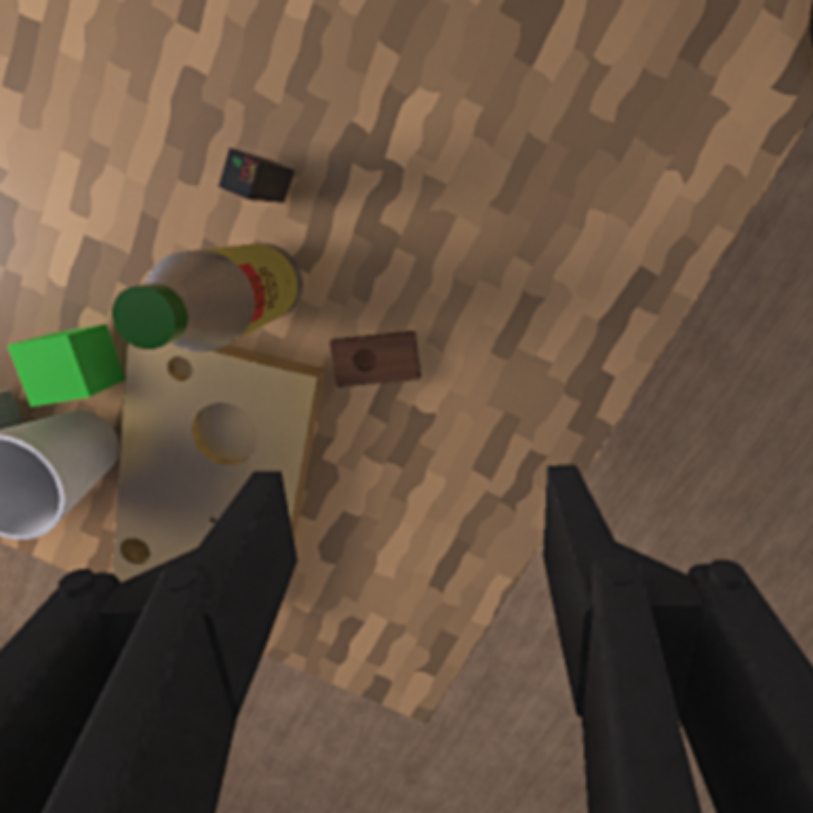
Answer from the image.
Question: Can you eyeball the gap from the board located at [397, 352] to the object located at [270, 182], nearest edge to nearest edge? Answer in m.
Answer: 0.101

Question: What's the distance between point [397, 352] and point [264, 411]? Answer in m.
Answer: 0.108

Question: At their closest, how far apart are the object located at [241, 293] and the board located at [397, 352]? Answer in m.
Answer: 0.036

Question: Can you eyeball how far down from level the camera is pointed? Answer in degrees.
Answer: 71

